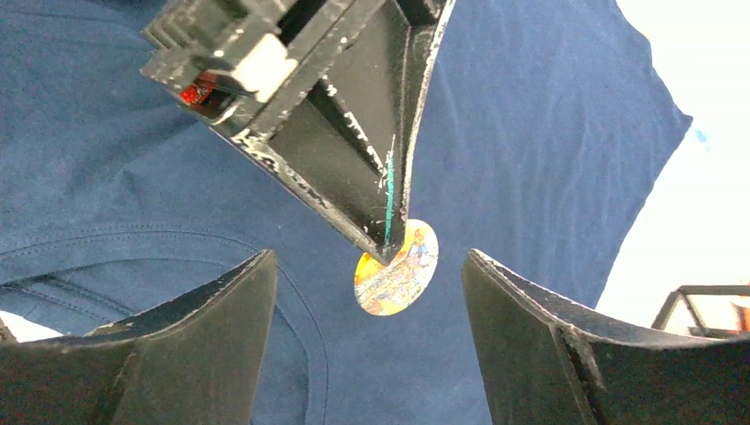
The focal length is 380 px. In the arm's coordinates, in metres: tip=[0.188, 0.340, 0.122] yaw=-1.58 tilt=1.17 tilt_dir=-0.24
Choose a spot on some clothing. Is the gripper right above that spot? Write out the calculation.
Clothing: at (139, 207)
Spot straight below the gripper: (369, 256)
Gap right in the picture ≈ -0.087 m
Gap up in the picture ≈ 0.033 m
Picture right, in the arm's axes = (cos(yaw), sin(yaw)) = (cos(-1.58), sin(-1.58)) = (-0.009, -1.000)
Picture up, in the arm's axes = (-sin(yaw), cos(yaw)) = (1.000, -0.009)
Move = gap right × picture right + gap up × picture up = -0.087 × (-0.009, -1.000) + 0.033 × (1.000, -0.009) = (0.034, 0.087) m
Goal = tip + move = (0.188, 0.340) + (0.034, 0.087) = (0.222, 0.427) m
Length of the move = √(0.034² + 0.087²) = 0.093 m
Lined up (within 0.02 m)? 0.093 ≥ 0.02, so no
